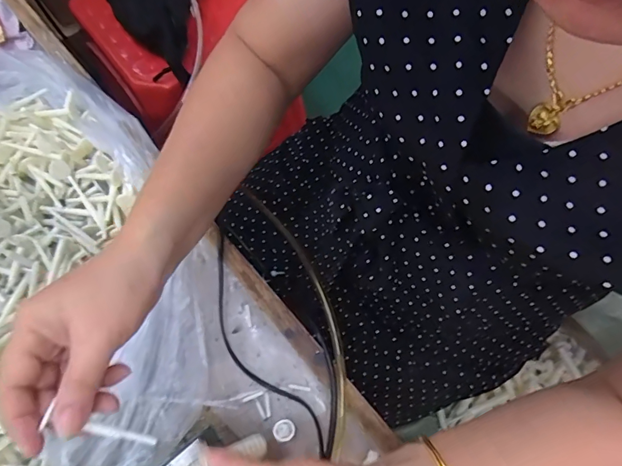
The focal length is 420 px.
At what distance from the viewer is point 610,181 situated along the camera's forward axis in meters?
0.20

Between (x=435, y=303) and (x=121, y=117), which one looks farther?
(x=121, y=117)

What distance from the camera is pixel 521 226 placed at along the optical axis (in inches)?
8.31

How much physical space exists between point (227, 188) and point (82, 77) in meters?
0.24

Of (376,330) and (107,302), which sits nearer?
(107,302)

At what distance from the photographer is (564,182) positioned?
0.21 metres

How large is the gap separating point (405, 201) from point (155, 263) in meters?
0.20

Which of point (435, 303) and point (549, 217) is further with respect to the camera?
point (435, 303)

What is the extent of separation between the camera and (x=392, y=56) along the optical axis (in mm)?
224

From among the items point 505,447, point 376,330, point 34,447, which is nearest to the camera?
point 34,447

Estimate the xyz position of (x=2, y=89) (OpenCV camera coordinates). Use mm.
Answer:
(-327, -152, 445)

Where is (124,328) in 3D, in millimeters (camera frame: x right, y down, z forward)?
(-114, 59, 256)

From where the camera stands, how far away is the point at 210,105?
0.33 metres

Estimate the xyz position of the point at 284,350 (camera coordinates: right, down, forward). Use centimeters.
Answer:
(-2.6, 11.5, 41.1)

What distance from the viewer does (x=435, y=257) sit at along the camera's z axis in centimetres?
34.5

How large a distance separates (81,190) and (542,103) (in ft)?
1.36

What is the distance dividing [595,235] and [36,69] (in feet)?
1.72

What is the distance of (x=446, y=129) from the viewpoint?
22.1 cm

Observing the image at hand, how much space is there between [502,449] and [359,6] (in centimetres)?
29.7

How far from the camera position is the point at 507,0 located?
0.20m

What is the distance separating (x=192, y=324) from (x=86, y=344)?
0.16 metres

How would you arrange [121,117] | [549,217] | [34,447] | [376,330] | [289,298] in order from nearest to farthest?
[549,217] → [34,447] → [121,117] → [376,330] → [289,298]

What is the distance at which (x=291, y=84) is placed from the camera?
374mm
